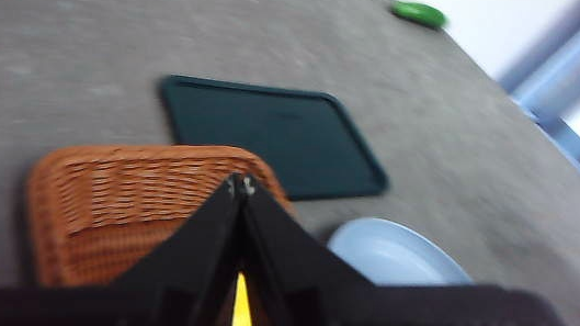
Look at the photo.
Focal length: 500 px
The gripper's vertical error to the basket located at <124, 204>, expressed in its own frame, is 141mm down.
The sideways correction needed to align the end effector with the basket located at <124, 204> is 87mm left.
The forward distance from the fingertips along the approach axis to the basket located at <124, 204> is 207mm.
